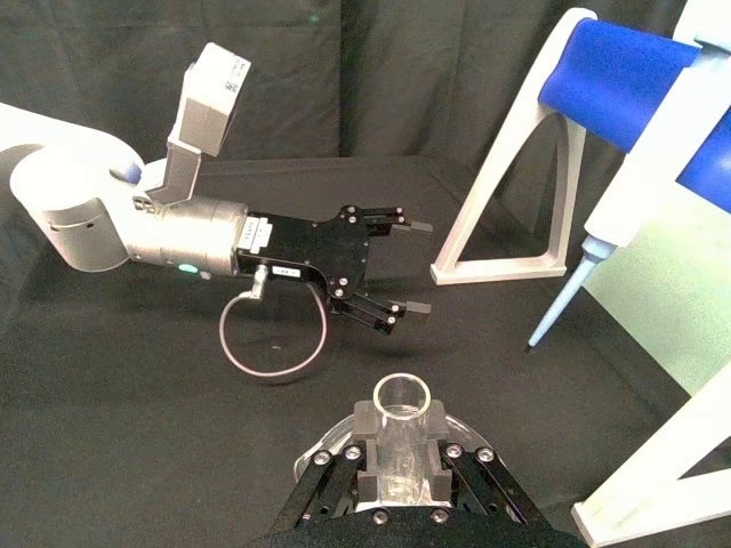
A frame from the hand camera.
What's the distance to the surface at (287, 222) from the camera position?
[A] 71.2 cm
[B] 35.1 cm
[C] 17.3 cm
B
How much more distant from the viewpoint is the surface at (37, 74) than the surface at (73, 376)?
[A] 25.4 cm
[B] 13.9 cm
A
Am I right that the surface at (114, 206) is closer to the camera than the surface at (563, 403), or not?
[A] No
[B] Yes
B
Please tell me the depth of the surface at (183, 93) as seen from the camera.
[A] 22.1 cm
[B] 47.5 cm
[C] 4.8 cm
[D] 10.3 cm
A
